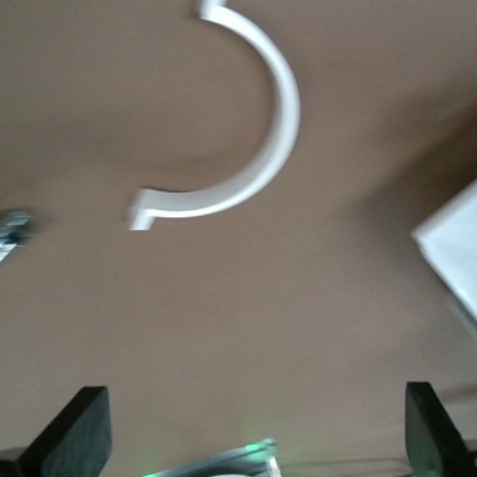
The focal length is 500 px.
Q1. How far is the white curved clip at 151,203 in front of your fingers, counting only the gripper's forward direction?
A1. approximately 9.0 inches

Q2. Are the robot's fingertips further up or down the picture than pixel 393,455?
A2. up

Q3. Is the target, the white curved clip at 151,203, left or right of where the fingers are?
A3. left

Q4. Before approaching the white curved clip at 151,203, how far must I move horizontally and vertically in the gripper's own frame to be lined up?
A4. left: 3.9 inches, up: 1.7 inches

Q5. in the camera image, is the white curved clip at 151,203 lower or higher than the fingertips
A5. higher

